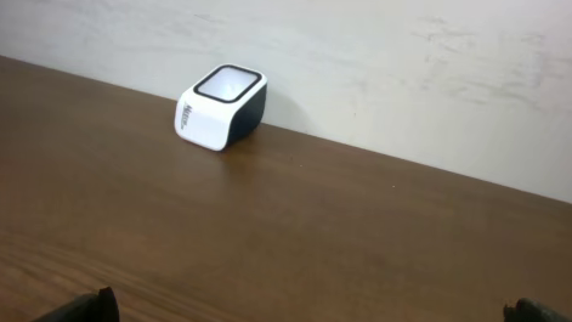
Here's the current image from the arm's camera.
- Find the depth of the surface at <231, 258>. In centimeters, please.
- 36.6 centimeters.
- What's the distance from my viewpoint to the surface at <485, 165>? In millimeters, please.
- 588 millimeters.
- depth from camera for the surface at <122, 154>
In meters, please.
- 0.511 meters.
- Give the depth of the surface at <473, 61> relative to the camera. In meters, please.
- 0.537 meters.
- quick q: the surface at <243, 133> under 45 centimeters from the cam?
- No.
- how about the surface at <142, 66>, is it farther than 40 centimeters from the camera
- Yes.
